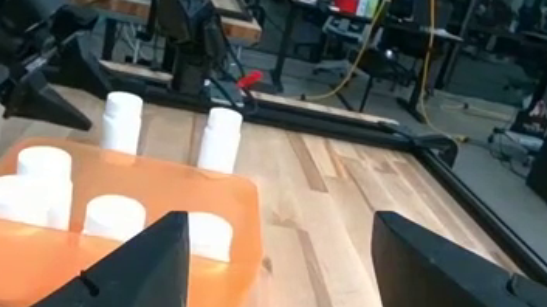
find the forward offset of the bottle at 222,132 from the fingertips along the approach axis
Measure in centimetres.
approximately 41.9 cm

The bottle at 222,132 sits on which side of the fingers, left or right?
left

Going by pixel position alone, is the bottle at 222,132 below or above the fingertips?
above

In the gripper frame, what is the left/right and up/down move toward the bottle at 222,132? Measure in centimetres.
left: 3.4 cm, then down: 11.2 cm

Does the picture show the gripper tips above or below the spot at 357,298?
above

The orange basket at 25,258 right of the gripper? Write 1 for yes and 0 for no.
0

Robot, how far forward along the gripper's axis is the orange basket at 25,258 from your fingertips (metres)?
approximately 0.158 m

